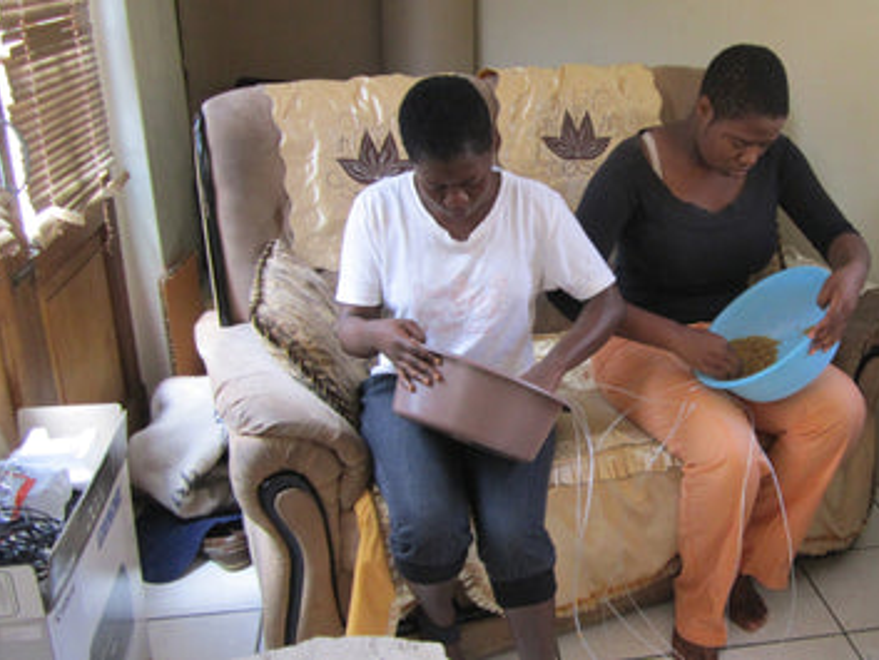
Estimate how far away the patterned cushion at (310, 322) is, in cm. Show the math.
Endpoints: (275, 240), (355, 427)
Physical size ≈ 37.7 cm
Apparent size = √((355 − 275)² + (427 − 240)²) = 203 px
Focal length ≈ 860 px
Distance = focal length × physical size ÷ apparent size = 860 × 37.7 ÷ 203 = 159.7 cm
